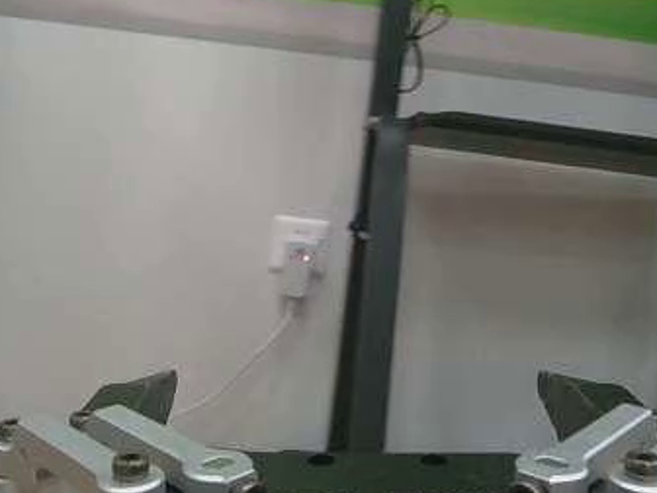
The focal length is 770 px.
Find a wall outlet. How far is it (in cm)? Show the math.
Location: (288, 229)
Edge pixels: (270, 242), (324, 247)
Apparent size = sqrt((324 - 270)**2 + (247 - 242)**2) = 54 px
Real size ~ 8.5 cm
Depth = focal length * real size / apparent size = 770 * 8.5 / 54 = 121.2 cm
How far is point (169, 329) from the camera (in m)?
1.195
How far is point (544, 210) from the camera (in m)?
1.216
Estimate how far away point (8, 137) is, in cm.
117.1
